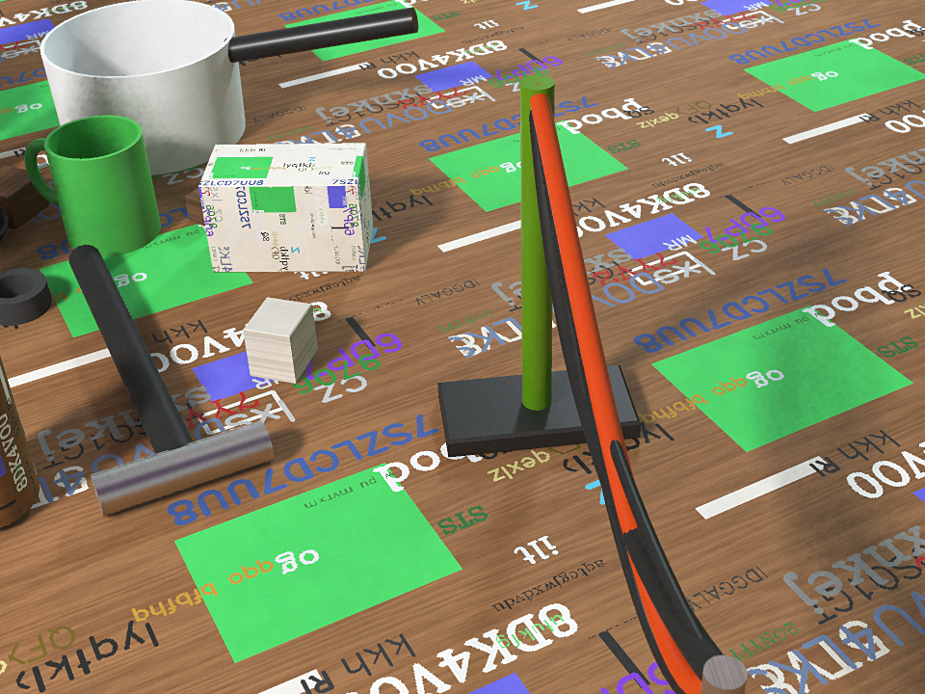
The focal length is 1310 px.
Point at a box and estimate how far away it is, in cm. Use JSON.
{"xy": [287, 207], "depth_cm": 98.6}
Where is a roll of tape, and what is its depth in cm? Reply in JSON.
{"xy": [29, 299], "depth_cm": 97.0}
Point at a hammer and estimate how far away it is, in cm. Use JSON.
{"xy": [155, 410], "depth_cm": 85.0}
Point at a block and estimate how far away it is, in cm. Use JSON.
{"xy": [19, 197], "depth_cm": 108.0}
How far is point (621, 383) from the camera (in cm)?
87.3
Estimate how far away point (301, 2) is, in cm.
145.9
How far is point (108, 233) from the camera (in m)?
1.036
